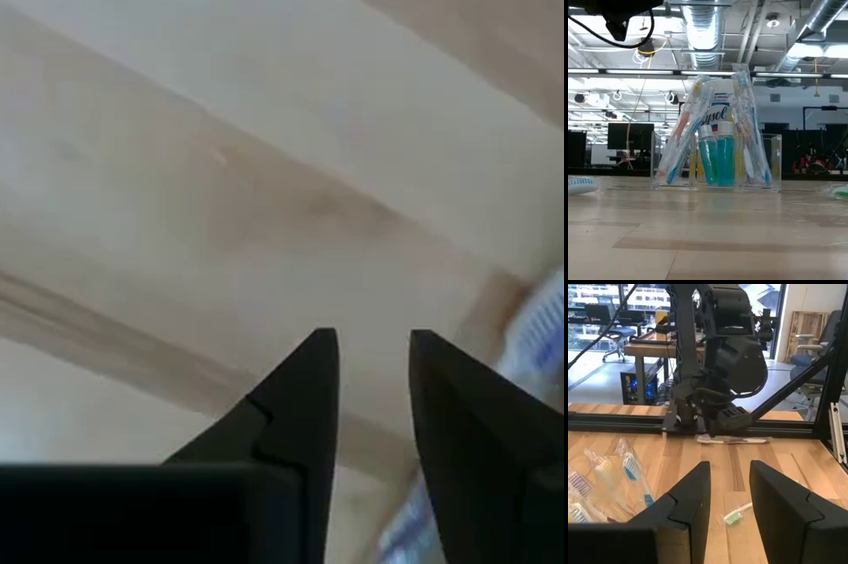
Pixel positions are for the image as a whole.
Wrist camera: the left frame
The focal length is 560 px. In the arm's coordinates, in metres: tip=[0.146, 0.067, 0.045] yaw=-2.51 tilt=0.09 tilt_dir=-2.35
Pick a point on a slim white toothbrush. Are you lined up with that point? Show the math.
Slim white toothbrush: at (549, 326)
Spot straight below the gripper: (338, 252)
Gap right in the picture ~ 0.068 m
Gap up in the picture ~ -0.026 m
Picture right, in the arm's axes = (cos(yaw), sin(yaw)) = (cos(-2.51), sin(-2.51)) = (-0.807, -0.590)
Picture up, in the arm's axes = (-sin(yaw), cos(yaw)) = (0.590, -0.807)
Move = gap right * picture right + gap up * picture up = 0.068 * (-0.807, -0.590) + (-0.026) * (0.590, -0.807) = (-0.070, -0.019) m
Goal = tip + move = (0.146, 0.067) + (-0.070, -0.019) = (0.076, 0.048) m
Distance to move = sqrt((-0.070)**2 + (-0.019)**2) = 0.073 m
Lined up (within 0.02 m)? 0.073 >= 0.02, so no
